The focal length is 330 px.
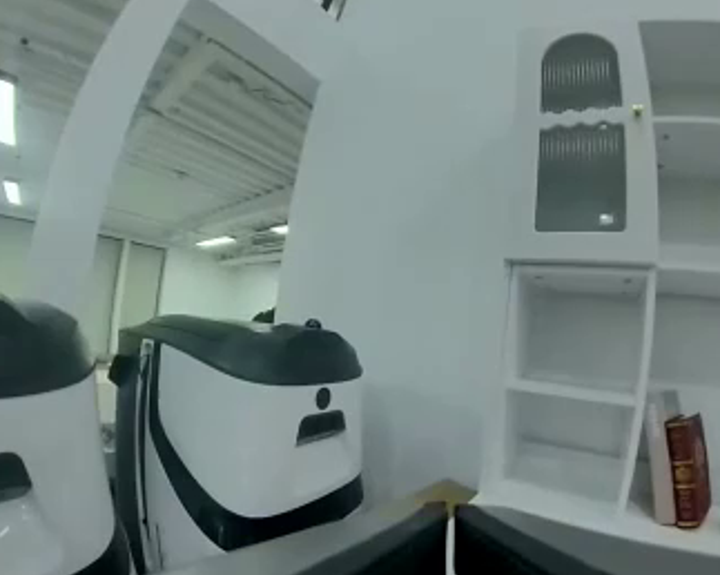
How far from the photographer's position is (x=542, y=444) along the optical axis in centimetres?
74.4

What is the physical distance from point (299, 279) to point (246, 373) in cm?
90.7

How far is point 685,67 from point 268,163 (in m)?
3.42

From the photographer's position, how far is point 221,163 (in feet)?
11.67

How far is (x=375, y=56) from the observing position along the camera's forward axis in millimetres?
1580

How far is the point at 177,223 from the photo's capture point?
5645 mm

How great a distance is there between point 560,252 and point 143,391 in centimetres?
100.4

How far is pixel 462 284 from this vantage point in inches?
40.07

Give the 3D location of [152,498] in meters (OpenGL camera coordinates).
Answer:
(-0.529, -0.476, -0.694)

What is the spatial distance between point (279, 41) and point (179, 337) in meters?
1.61

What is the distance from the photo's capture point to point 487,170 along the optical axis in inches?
40.58

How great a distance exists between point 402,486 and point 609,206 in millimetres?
1053

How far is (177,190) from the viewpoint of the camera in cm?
436.9

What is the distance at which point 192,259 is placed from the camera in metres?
6.43

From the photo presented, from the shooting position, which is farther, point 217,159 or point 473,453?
point 217,159

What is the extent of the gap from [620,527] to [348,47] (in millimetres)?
2337

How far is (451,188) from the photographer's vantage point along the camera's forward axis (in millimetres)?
1114

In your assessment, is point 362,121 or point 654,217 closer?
point 654,217

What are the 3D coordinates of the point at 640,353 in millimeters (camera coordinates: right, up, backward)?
(506, -109, -467)

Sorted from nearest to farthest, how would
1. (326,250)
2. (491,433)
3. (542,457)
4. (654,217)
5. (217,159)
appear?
1. (654,217)
2. (491,433)
3. (542,457)
4. (326,250)
5. (217,159)

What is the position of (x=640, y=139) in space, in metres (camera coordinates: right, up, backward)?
(0.540, 0.329, -0.514)

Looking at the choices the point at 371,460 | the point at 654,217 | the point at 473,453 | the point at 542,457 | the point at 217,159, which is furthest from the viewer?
the point at 217,159

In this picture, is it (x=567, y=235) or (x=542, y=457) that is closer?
(x=567, y=235)
